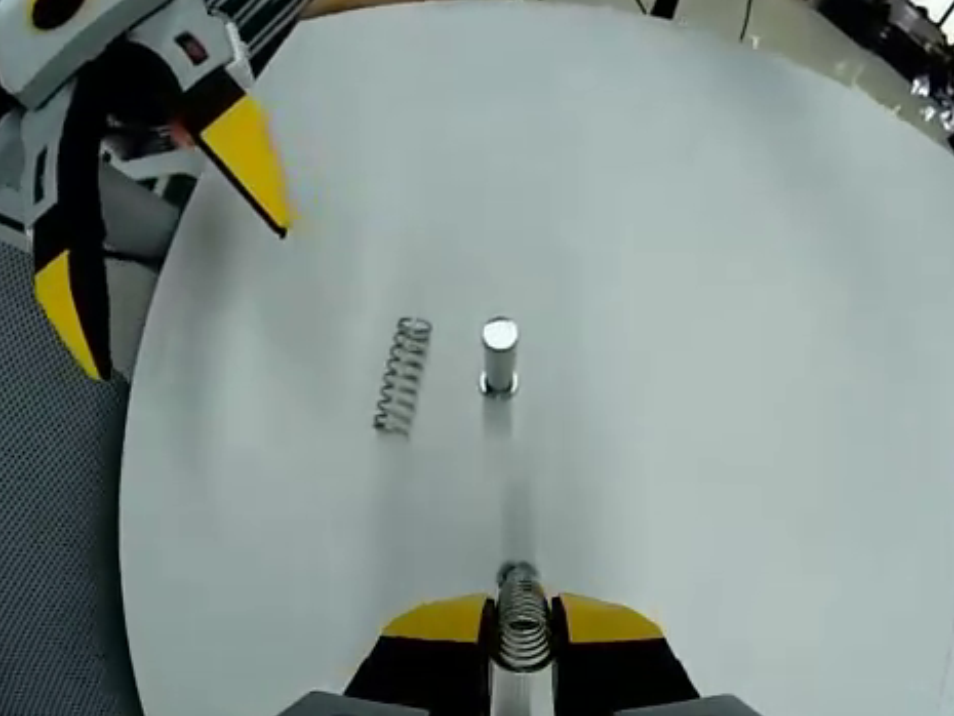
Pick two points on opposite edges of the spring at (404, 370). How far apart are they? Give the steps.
Actual size ≈ 5.4 cm
Edge pixels: (390, 432), (417, 318)
Size in pixels = sqrt((417 - 390)^2 + (432 - 318)^2) = 117 px
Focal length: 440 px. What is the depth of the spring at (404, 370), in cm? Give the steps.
Depth = focal length * actual size / size in pixels = 440 * 5.4 / 117 = 20.3 cm
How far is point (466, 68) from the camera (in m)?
0.249
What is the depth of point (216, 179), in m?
0.222
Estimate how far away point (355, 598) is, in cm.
16.7
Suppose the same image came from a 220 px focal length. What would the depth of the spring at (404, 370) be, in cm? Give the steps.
Depth = focal length * actual size / size in pixels = 220 * 5.4 / 117 = 10.2 cm
